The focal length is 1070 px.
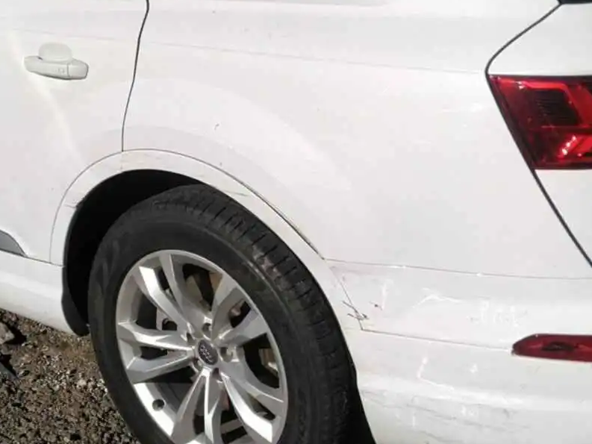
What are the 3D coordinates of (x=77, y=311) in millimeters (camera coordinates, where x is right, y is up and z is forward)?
(-636, -261, 3067)

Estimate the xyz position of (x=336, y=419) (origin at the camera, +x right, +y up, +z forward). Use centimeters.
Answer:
(9, -46, 253)

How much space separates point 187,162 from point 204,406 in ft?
2.31

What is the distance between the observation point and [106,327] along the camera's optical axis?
291 cm

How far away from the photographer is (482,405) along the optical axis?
234cm

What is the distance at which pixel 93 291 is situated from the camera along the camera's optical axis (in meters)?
2.90

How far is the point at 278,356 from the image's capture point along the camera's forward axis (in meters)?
2.56

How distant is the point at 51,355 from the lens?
144 inches

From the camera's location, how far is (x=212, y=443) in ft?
9.28

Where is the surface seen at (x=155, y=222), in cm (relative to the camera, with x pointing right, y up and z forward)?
(-35, 0, 266)

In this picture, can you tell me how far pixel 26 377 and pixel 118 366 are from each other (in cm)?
71

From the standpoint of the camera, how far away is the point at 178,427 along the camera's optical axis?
2.88 m

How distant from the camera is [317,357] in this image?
8.13 ft

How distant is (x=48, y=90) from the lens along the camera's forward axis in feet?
9.05
